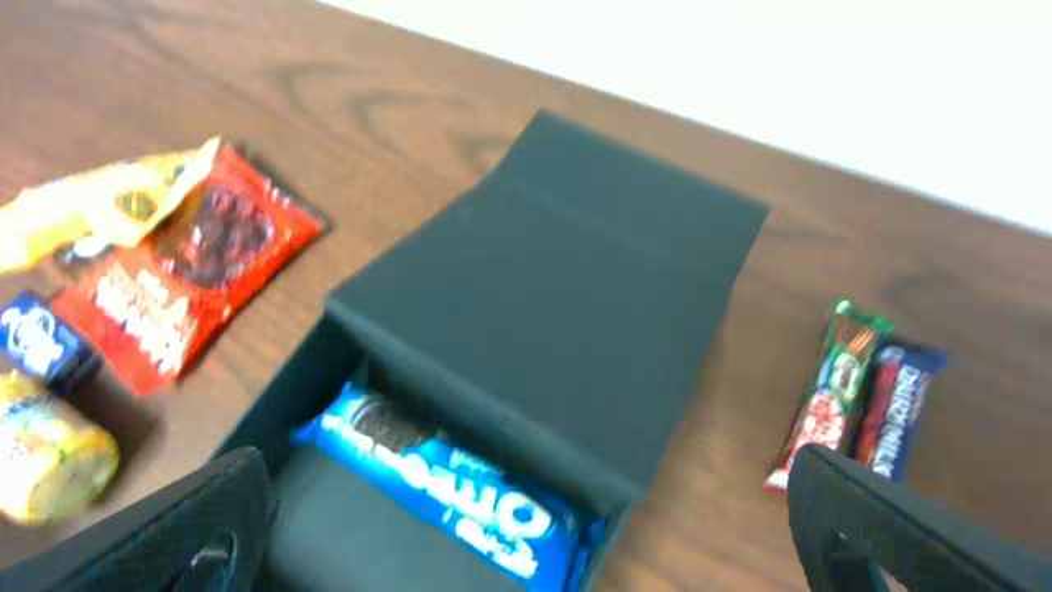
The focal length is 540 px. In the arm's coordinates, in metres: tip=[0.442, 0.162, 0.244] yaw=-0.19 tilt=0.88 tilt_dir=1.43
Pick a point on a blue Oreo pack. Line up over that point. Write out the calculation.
Blue Oreo pack: pixel (523, 528)
Where the gripper would land: (548, 531)
Offset right in the picture ~ -0.013 m
Offset up in the picture ~ 0.002 m
Picture right, in the arm's axes = (cos(yaw), sin(yaw)) = (cos(-0.19), sin(-0.19)) = (0.982, -0.189)
Picture up, in the arm's axes = (-sin(yaw), cos(yaw)) = (0.189, 0.982)
Move = offset right * picture right + offset up * picture up = -0.013 * (0.982, -0.189) + 0.002 * (0.189, 0.982) = (-0.012, 0.004) m
Goal = tip + move = (0.442, 0.162) + (-0.012, 0.004) = (0.430, 0.166) m
Distance to move = sqrt((-0.012)**2 + 0.004**2) = 0.013 m
Lined up before moving (within 0.02 m)? 0.013 < 0.02, so yes
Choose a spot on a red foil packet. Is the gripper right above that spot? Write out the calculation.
Red foil packet: pixel (158, 296)
Where the gripper would land: (548, 531)
Offset right in the picture ~ -0.269 m
Offset up in the picture ~ 0.149 m
Picture right, in the arm's axes = (cos(yaw), sin(yaw)) = (cos(-0.19), sin(-0.19)) = (0.982, -0.189)
Picture up, in the arm's axes = (-sin(yaw), cos(yaw)) = (0.189, 0.982)
Move = offset right * picture right + offset up * picture up = -0.269 * (0.982, -0.189) + 0.149 * (0.189, 0.982) = (-0.236, 0.197) m
Goal = tip + move = (0.442, 0.162) + (-0.236, 0.197) = (0.206, 0.359) m
Distance to move = sqrt((-0.236)**2 + 0.197**2) = 0.307 m
Lined up (within 0.02 m)? 0.307 >= 0.02, so no
